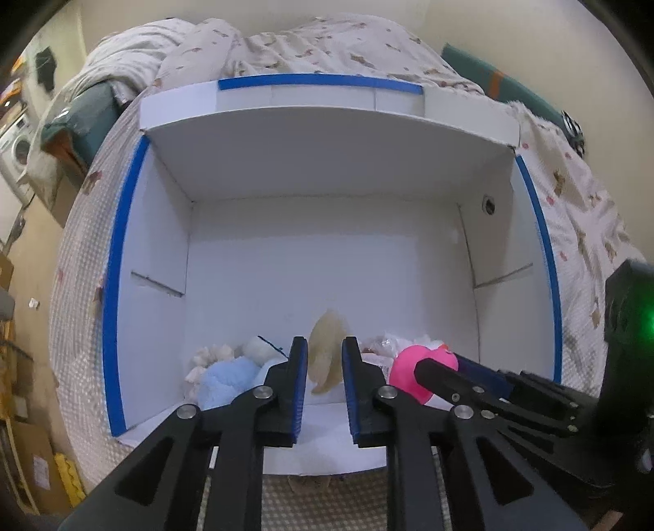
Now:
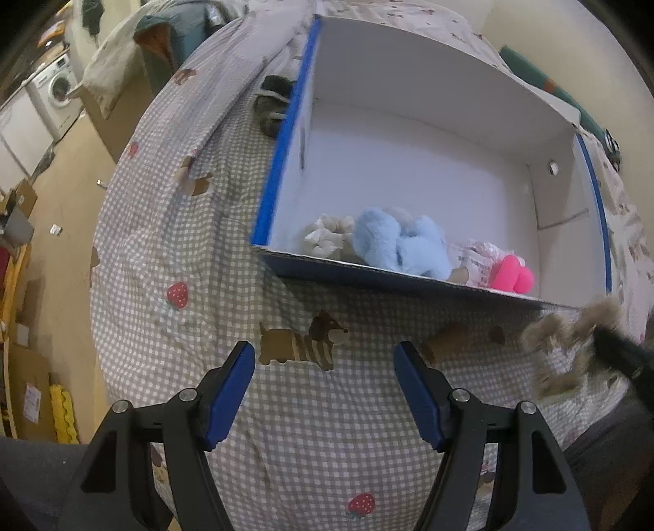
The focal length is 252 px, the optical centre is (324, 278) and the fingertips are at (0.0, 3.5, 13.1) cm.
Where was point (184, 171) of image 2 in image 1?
[97, 305]
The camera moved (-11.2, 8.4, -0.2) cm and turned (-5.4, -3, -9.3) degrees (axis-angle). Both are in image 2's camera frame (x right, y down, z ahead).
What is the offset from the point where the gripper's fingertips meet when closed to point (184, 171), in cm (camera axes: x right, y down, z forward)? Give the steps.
Same point in image 1: (97, 305)
Lens distortion: too large to triangulate
Estimated depth ~ 23.0 cm
Right of the camera ~ -15.4 cm
Down from the camera ~ -11.8 cm
Offset = (right, down, depth) - fingertips = (-15.4, -11.8, 23.0) - (0.0, 3.5, 13.1) = (-15.4, -15.3, 9.9) cm
Is that point where the fingertips would close? no
